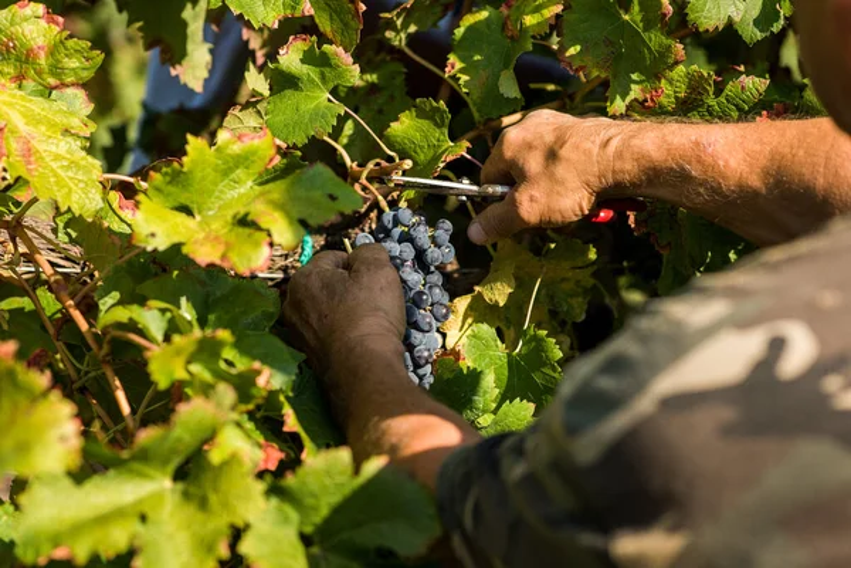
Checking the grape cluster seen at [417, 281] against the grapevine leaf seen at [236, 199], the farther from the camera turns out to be the grape cluster.
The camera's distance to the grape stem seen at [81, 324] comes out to 96cm.
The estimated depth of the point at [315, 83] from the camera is 114cm.
